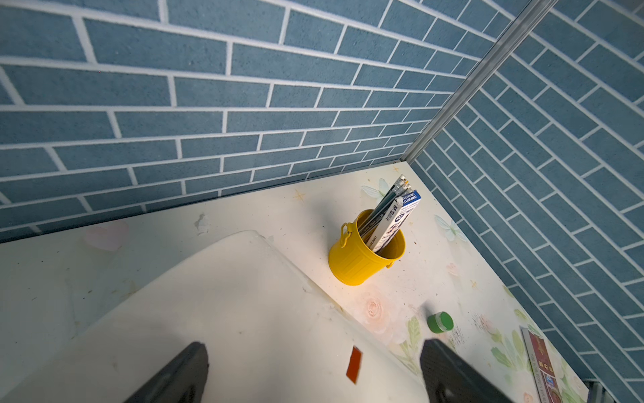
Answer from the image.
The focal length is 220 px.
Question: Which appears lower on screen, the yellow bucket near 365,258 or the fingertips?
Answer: The fingertips.

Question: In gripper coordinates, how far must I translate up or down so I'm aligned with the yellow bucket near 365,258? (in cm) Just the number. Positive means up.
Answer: -14.0

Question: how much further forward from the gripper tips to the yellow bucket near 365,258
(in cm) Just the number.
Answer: 24.1

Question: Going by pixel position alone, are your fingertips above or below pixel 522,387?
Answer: Above.

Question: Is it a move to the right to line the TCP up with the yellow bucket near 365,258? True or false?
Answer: True.

